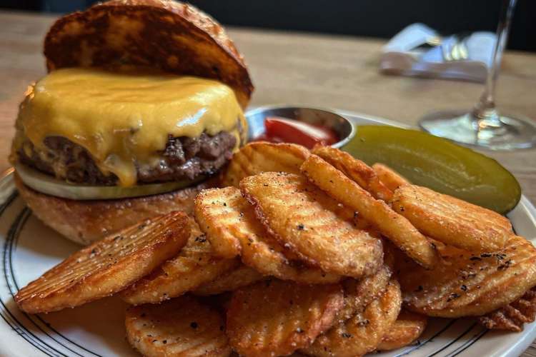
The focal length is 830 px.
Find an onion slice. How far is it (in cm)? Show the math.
Pixel: (93, 190)
Opposite edges: (21, 178), (202, 180)
Span in the image = sqrt((202 - 21)^2 + (180 - 178)^2) = 181 px
Actual span ≈ 8.0 cm
Distance from the camera = focal length * actual span / span in the image = 830 * 8.0 / 181 = 36.7 cm
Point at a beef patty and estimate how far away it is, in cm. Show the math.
Pixel: (165, 170)
Opposite edges: (21, 161), (231, 155)
Span in the image = sqrt((231 - 21)^2 + (161 - 155)^2) = 210 px
Actual span ≈ 9.2 cm
Distance from the camera = focal length * actual span / span in the image = 830 * 9.2 / 210 = 36.4 cm
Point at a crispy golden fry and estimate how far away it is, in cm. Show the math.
Pixel: (106, 265)
Opposite edges: (21, 308), (188, 225)
Span in the image = sqrt((188 - 21)^2 + (308 - 225)^2) = 186 px
Actual span ≈ 6.9 cm
Distance from the camera = focal length * actual span / span in the image = 830 * 6.9 / 186 = 30.8 cm
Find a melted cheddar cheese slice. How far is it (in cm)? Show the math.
Pixel: (127, 115)
Opposite edges: (20, 115), (243, 115)
Span in the image = 243 - 20 = 223 px
Actual span ≈ 9.6 cm
Distance from the camera = focal length * actual span / span in the image = 830 * 9.6 / 223 = 35.7 cm
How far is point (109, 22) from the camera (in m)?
0.39
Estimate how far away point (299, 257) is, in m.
0.28
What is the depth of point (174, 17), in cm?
37.5
